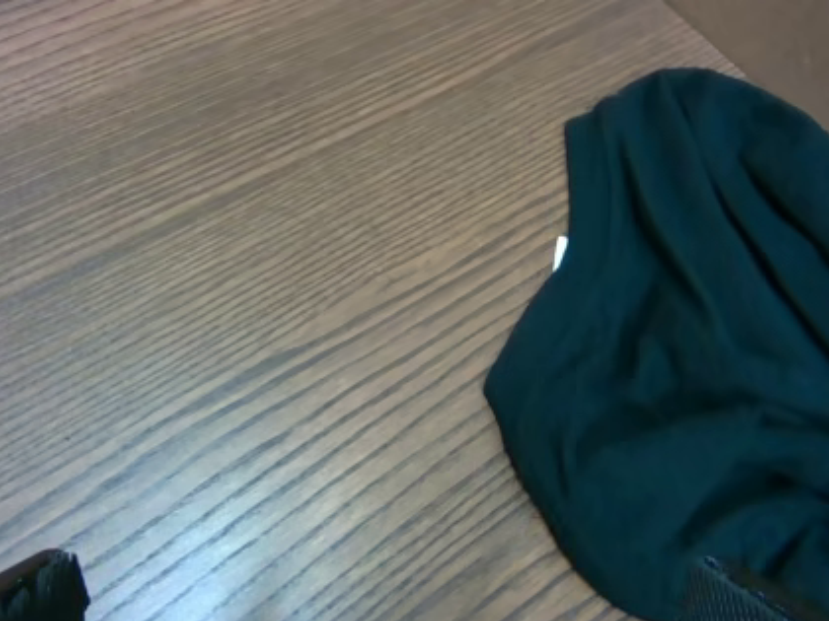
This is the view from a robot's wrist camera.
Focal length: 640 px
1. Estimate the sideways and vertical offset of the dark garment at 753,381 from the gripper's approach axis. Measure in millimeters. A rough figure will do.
right 159 mm, down 55 mm
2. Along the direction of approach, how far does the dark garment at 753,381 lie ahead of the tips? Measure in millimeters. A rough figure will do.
approx. 174 mm
